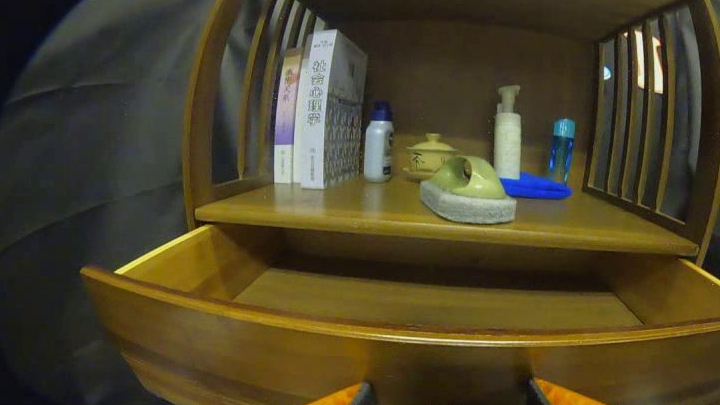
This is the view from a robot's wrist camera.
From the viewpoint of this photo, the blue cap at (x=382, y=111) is 480 millimeters away.
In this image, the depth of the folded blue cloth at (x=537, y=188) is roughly 412 millimeters.
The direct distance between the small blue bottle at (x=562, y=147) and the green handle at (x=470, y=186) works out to 287 millimeters.
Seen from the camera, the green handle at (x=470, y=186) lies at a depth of 282 millimeters.
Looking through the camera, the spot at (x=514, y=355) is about 99 millimeters away.
